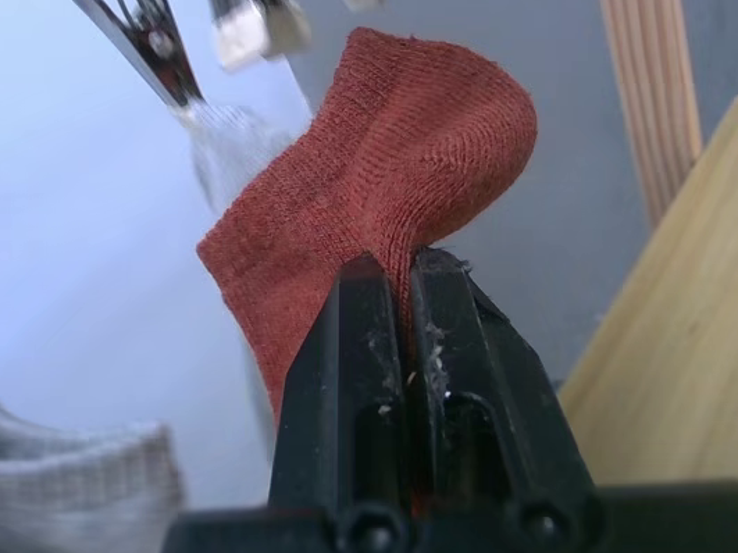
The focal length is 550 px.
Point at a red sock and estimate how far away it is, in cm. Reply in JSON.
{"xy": [421, 131], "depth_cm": 11.4}
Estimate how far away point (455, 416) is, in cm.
6.5
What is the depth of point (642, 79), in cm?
39.0
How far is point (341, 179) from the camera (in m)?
0.123
